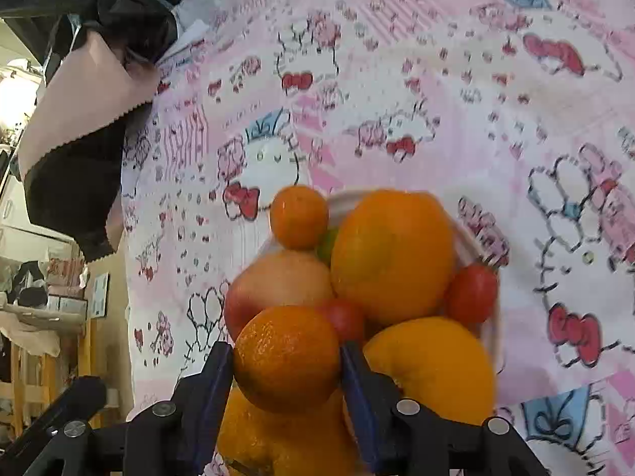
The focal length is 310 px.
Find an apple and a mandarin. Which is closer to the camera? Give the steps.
Apple: pixel (278, 284), depth ~ 17.9 cm
Mandarin: pixel (286, 359), depth ~ 10.8 cm
Depths: 10.8 < 17.9
Closer to the camera: mandarin
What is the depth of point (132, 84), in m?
0.420
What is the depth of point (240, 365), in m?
0.115
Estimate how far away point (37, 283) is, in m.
1.749
